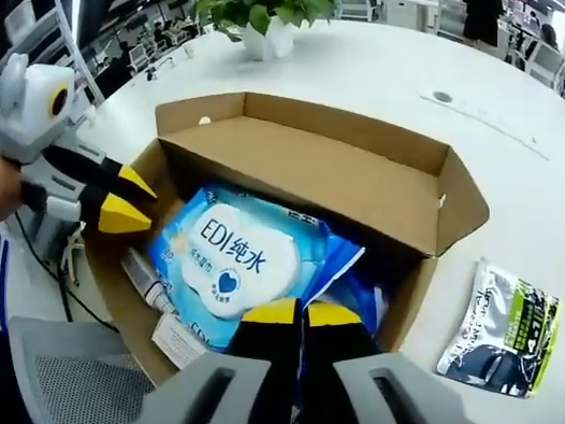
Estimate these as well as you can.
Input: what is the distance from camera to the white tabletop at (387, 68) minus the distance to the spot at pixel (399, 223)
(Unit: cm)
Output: 26.4cm
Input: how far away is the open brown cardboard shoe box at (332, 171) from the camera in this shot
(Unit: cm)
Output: 18.2cm
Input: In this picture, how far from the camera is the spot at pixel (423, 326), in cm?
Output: 14.9cm
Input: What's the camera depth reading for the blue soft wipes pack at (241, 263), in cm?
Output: 14.9cm
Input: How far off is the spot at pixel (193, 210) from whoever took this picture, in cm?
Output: 20.7cm
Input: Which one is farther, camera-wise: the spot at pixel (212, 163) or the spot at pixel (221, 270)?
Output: The spot at pixel (212, 163)
